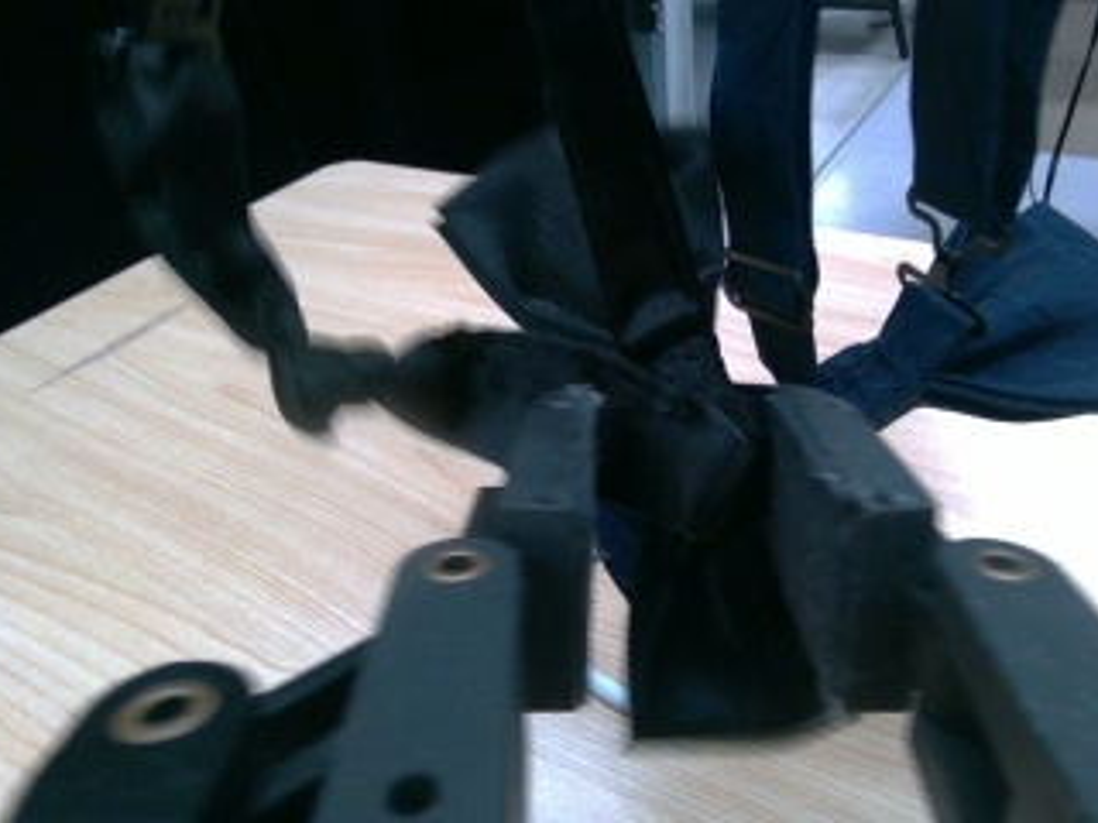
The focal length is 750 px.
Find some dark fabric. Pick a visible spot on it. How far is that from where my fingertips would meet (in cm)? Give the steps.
Where the fingertips would meet: pixel (685, 454), depth ~ 11.2 cm
Dark fabric: pixel (983, 39), depth ~ 10.3 cm
Ahead = object depth - fingertip depth = 10.3 - 11.2 = -0.9 cm
Right of the fingertips ~ 4.1 cm
Down from the fingertips ~ -5.8 cm
Total distance = sqrt(ahead**2 + right**2 + down**2) = sqrt((-0.9)**2 + 4.1**2 + (-5.8)**2) = 7.2 cm
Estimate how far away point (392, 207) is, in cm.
49.0
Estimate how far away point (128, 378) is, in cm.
35.7
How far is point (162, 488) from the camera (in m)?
0.294
